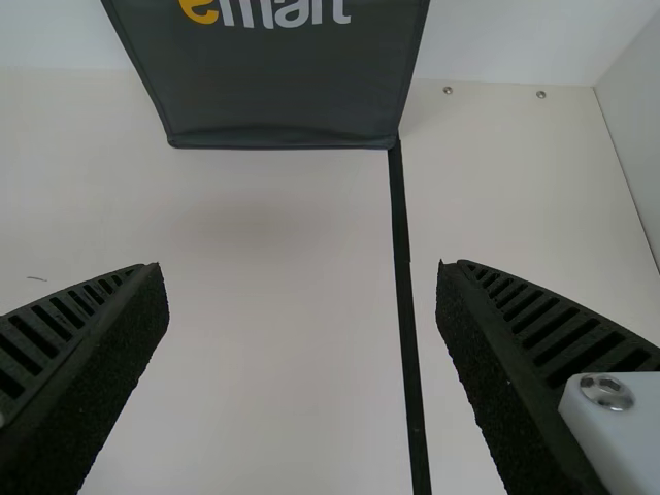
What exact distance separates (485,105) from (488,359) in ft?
1.899

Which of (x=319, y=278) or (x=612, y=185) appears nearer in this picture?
(x=319, y=278)

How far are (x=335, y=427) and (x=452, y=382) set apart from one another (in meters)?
0.128

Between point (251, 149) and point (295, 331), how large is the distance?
0.805 ft

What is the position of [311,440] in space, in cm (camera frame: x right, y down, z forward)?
(-1.8, 18.6, 38.8)

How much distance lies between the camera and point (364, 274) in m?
0.462

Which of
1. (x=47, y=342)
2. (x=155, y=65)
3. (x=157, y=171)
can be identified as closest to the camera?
(x=47, y=342)

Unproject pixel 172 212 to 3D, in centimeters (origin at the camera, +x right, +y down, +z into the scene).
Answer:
(-19.0, -4.1, 48.5)

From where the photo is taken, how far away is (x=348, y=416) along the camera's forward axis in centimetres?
39.9

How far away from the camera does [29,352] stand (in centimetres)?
7.5

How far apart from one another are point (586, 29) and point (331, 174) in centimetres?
38.3

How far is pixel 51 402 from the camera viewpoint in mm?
66

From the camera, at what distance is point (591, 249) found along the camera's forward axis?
0.490m

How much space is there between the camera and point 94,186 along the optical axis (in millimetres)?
496

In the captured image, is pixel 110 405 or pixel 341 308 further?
pixel 341 308

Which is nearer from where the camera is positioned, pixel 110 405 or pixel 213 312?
pixel 110 405

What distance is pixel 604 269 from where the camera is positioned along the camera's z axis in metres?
0.479

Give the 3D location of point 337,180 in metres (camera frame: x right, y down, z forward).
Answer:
(0.009, -0.084, 0.514)

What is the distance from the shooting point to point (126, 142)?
0.525 meters

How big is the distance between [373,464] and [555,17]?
1.859ft

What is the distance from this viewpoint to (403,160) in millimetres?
532

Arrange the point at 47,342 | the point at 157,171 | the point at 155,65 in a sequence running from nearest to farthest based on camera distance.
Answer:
the point at 47,342
the point at 155,65
the point at 157,171

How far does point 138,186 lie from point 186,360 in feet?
0.748
